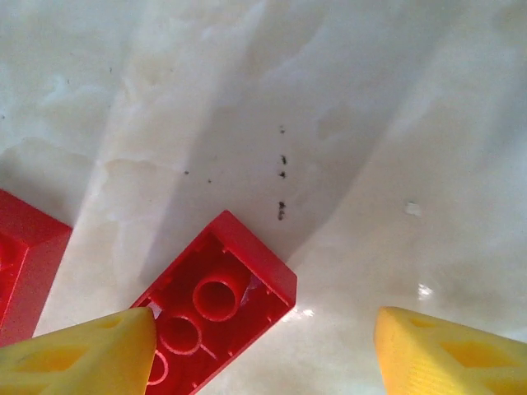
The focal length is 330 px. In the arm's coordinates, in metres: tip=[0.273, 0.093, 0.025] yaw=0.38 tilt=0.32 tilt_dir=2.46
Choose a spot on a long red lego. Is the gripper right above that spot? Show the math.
Long red lego: at (227, 288)
Where the gripper would land: (265, 323)
Error right in the image ≈ -0.013 m
Error up in the image ≈ 0.008 m
Image right, in the arm's axes = (cos(yaw), sin(yaw)) = (cos(0.38), sin(0.38)) = (0.929, 0.371)
Image up, in the arm's axes = (-sin(yaw), cos(yaw)) = (-0.371, 0.929)
Move = error right × image right + error up × image up = -0.013 × (0.929, 0.371) + 0.008 × (-0.371, 0.929) = (-0.015, 0.003) m
Target = tip + move = (0.273, 0.093) + (-0.015, 0.003) = (0.258, 0.096) m
Distance to move = √((-0.015)² + 0.003²) = 0.015 m
Lined up (within 0.02 m)? 0.015 < 0.02, so yes
